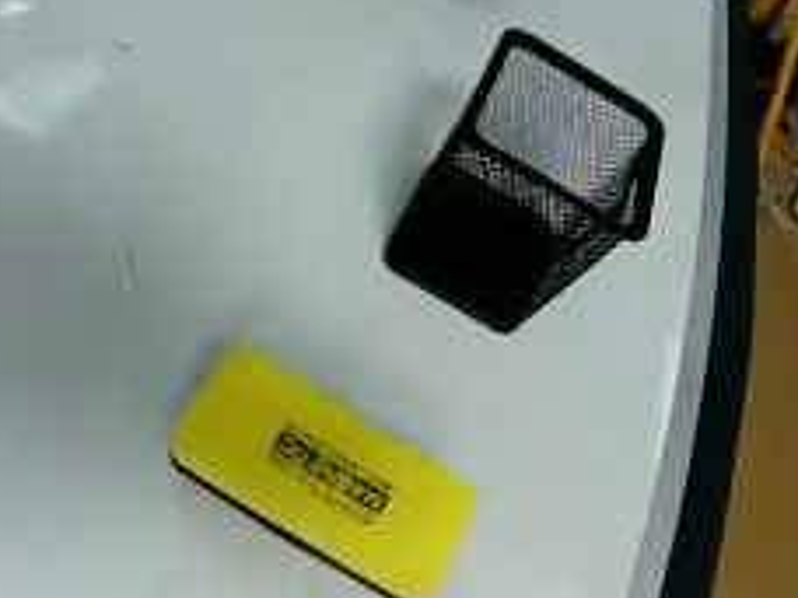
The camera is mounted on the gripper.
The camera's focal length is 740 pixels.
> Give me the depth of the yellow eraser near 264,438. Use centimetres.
Depth: 25.8 centimetres.
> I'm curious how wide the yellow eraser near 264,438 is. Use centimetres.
Best guess: 5.0 centimetres.
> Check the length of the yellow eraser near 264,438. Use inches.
Around 4.3 inches long.
